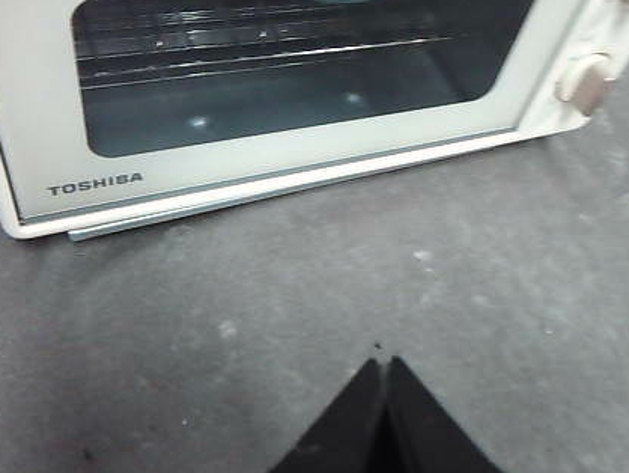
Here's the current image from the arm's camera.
What's the z-distance of pixel (258, 470) from the camera?
324 mm

How far does pixel (312, 193) lie from the point of view of this shot?
427 mm

Tell me which of pixel (509, 214) and pixel (125, 333) sits nearer to the lens.
Pixel (125, 333)

how far away is pixel (509, 214) from pixel (598, 321)
89 mm

Give me the difference in range between pixel (450, 213) and pixel (226, 122), the first being farther.
99 mm

If you measured straight from pixel (450, 213) to pixel (258, 470) with a ruler, what would you get?
201 mm

